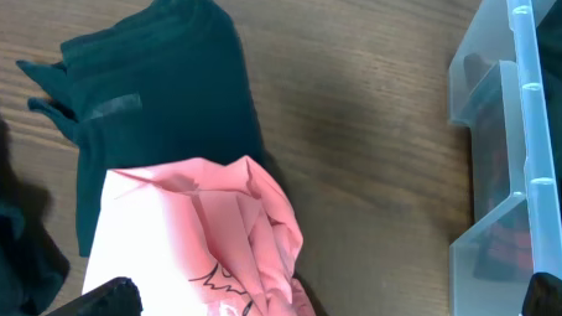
Should the robot move its gripper left or right to get away from the unpacked pink garment at (198,234)? Right
Tell me the move, in the camera's own directions (left/right, up/down, forward/back), that brings the dark teal garment at (145,84) to where the unpacked pink garment at (198,234) is. (in metres) Right by 0.060 metres, then down by 0.092 metres, then back by 0.070 metres
